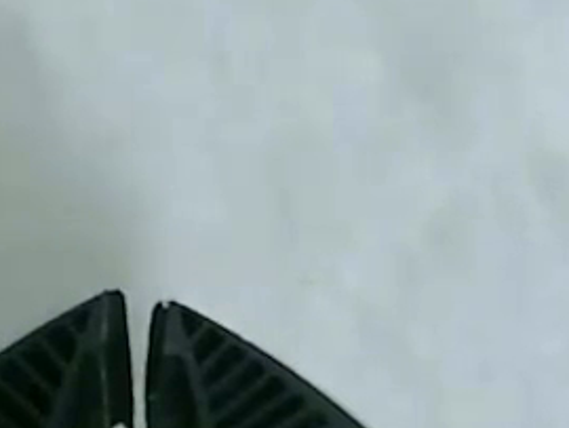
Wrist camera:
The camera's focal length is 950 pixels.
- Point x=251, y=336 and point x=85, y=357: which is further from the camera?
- That would be point x=251, y=336.
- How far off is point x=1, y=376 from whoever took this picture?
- Somewhere near 4.2 inches.
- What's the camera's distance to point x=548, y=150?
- The depth is 5.0 inches.
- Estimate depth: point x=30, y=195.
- That's 5.0 inches.
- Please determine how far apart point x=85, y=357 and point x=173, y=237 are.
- That's roughly 0.9 inches.
